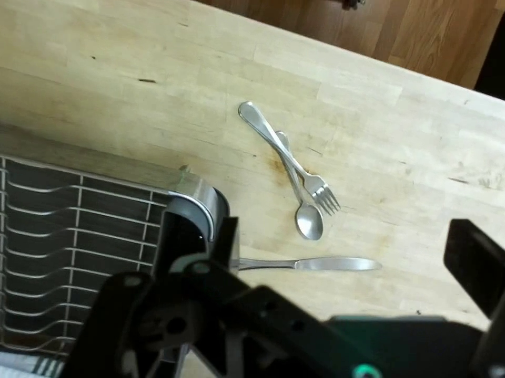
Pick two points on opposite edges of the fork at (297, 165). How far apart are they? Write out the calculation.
Real size ~ 20.0 cm
Endpoints: (243, 103), (336, 210)
Size in the image = sqrt((336 - 243)**2 + (210 - 103)**2) = 142 px
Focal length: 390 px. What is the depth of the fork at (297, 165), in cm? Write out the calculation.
Distance from the camera = focal length * real size / size in the image = 390 * 20.0 / 142 = 54.9 cm
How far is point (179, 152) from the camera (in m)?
0.52
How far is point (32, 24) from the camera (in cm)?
44.8
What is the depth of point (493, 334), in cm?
7.8
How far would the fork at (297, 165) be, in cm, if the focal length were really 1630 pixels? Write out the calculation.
Distance from the camera = focal length * real size / size in the image = 1630 * 20.0 / 142 = 229.6 cm
